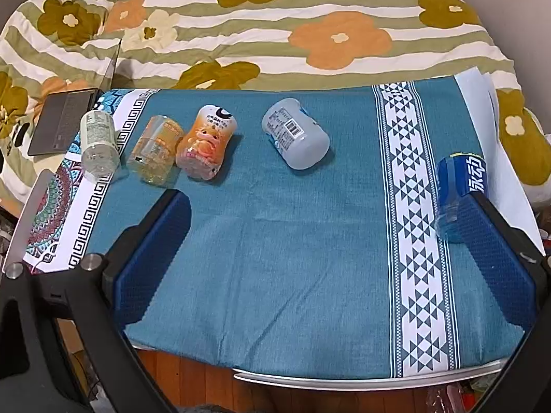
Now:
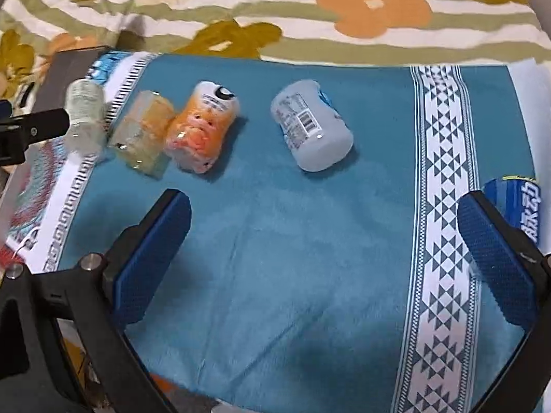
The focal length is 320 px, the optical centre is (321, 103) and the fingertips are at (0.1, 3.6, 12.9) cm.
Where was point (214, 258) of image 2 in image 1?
[225, 245]
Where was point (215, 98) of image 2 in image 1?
[217, 117]
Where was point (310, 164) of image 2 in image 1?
[298, 163]
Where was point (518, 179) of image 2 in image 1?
[463, 155]
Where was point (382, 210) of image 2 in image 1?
[358, 194]
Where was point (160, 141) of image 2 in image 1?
[173, 155]
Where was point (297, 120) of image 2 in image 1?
[285, 128]
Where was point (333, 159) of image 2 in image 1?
[315, 158]
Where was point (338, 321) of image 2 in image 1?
[332, 285]
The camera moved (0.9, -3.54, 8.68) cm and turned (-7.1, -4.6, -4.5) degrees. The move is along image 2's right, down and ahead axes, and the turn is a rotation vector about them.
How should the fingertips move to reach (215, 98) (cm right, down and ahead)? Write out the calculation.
Same point in image 1: (217, 117)
Lens distortion: small
With the camera's turn undone = (217, 117) rotated by (7.1, 4.6, 4.5) degrees = (245, 70)
Shift in x = 245 - 215 = 30 px
Pixels from centre = 245 - 321 = -76 px
Depth = (focal length * move right - pixels from centre * move ahead) / shift = (320 * 0.9 - (-76) * 8.68) / 30 = (288 - (-659.68)) / 30 = 947.68 / 30 = 31.6 cm
Right of the camera ≈ -10.9 cm
Down from the camera ≈ -0.5 cm
Offset = (right, down, depth) - fingertips = (-10.9, -0.5, 31.6) - (0.1, 3.6, 12.9) = (-11.0, -4.1, 18.7) cm
Is that point where the fingertips would close? no
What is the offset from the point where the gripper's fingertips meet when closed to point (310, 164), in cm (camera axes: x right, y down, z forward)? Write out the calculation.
Same point in image 1: (298, 163)
Lens distortion: small
With the camera's turn undone = (298, 163) rotated by (7.1, 4.6, 4.5) degrees = (321, 122)
Shift in y = 122 - 164 = -42 px
Pixels from centre = 122 - 103 = 19 px
Depth = (focal length * move down - pixels from centre * move ahead) / shift = (320 * (-3.54) - 19 * 8.68) / (-42) = (-1132.8 - 164.92) / (-42) = -1297.72 / (-42) = 30.9 cm
Right of the camera = (x - centre x) * depth / focal length = (310 - 321) * 30.9 / 320 = -1.1 cm
Down from the camera = (y - centre y) * depth / focal length = (164 - 103) * 30.9 / 320 = 5.9 cm
Offset = (right, down, depth) - fingertips = (-1.1, 5.9, 30.9) - (0.1, 3.6, 12.9) = (-1.2, 2.3, 18.0) cm
Is that point where the fingertips would close? no
